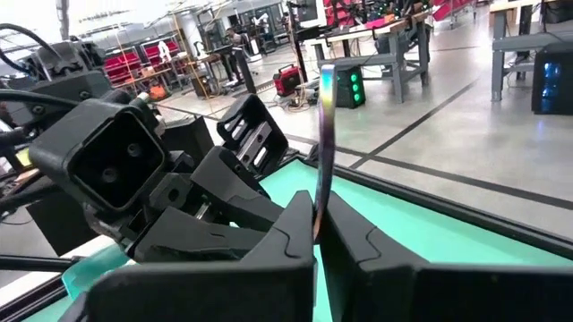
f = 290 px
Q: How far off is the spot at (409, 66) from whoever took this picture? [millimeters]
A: 3894 millimeters from the camera.
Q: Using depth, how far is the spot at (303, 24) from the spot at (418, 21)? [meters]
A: Around 1.54 meters, point to point.
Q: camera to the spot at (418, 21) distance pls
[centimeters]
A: Roughly 346 centimeters from the viewpoint.
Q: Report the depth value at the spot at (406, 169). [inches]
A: It's about 85 inches away.
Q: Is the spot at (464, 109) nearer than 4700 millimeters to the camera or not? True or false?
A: True
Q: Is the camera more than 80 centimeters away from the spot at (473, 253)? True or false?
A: False
